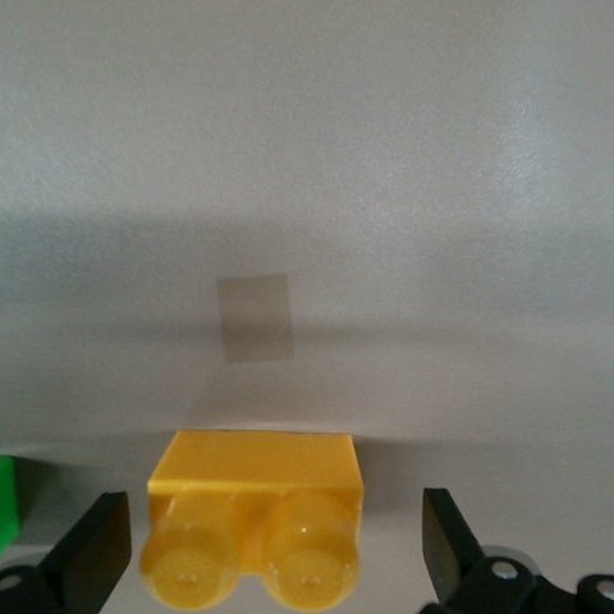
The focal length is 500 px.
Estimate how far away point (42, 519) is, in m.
0.179
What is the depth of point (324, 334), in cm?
17.2
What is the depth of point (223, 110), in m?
0.157
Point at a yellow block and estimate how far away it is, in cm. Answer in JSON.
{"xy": [244, 502], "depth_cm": 14.3}
